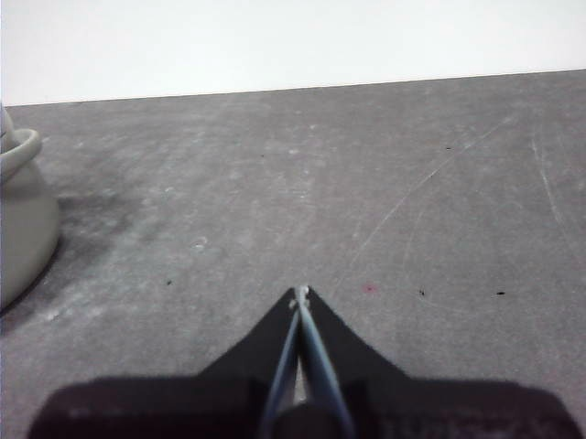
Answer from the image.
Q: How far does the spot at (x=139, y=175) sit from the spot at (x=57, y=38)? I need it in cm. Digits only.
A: 45.6
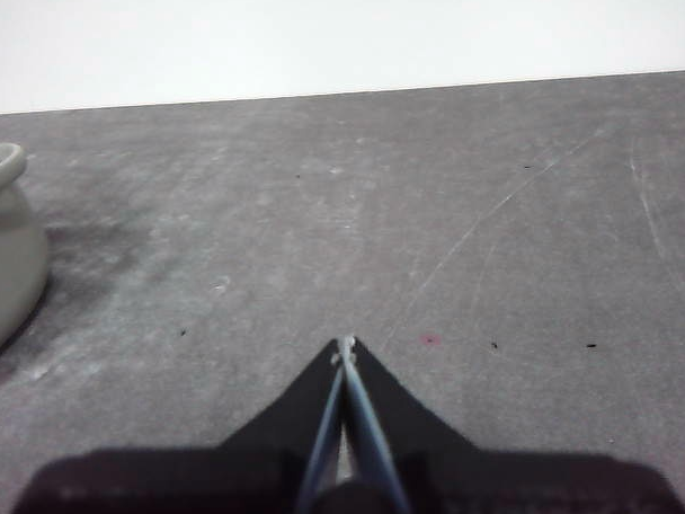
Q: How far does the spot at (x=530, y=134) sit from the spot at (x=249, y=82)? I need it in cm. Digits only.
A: 42.8
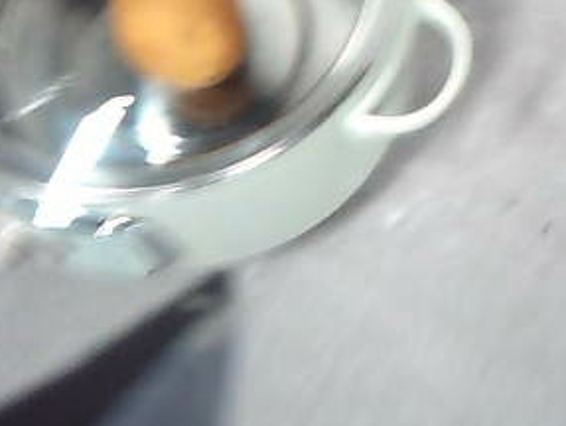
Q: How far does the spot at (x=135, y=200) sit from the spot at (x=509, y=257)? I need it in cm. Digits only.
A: 21.2
